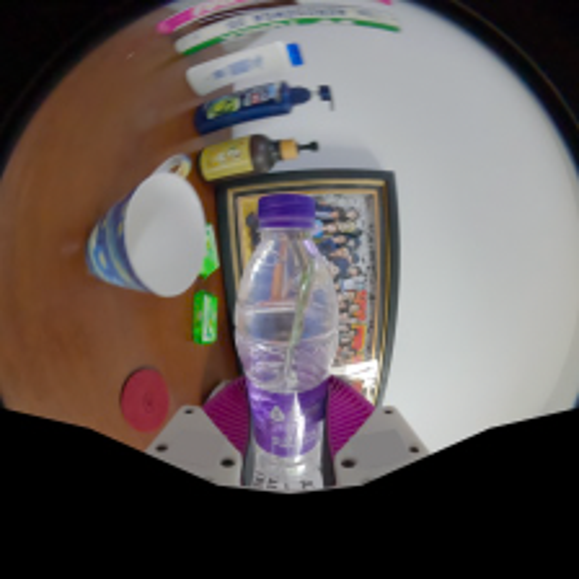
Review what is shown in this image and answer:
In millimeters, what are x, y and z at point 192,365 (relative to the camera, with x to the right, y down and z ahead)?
(-159, 126, 326)

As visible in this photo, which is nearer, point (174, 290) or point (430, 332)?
point (174, 290)

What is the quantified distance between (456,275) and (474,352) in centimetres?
26.5

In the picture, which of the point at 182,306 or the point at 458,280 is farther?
the point at 458,280

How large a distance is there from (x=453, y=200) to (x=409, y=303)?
0.905ft

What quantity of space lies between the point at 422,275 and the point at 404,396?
0.361 meters

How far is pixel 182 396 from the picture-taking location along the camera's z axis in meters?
0.287

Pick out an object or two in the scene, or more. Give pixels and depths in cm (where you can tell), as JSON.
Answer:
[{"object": "wooden table", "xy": [104, 130]}, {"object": "water bottle", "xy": [280, 316]}, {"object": "white cup", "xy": [148, 233], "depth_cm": 12.3}, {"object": "green marker", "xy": [205, 319], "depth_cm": 33.8}]

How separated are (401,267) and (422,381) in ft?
1.129

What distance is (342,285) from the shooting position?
1.438 ft

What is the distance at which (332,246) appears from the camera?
42.0cm

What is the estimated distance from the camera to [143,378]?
0.215m

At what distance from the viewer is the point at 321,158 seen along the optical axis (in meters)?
0.425

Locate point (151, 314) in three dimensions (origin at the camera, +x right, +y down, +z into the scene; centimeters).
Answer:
(-17.7, 3.3, 24.6)

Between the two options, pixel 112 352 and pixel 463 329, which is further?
pixel 463 329

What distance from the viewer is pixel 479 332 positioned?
45.7 centimetres

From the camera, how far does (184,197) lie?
160 millimetres

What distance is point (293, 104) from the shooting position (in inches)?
10.83
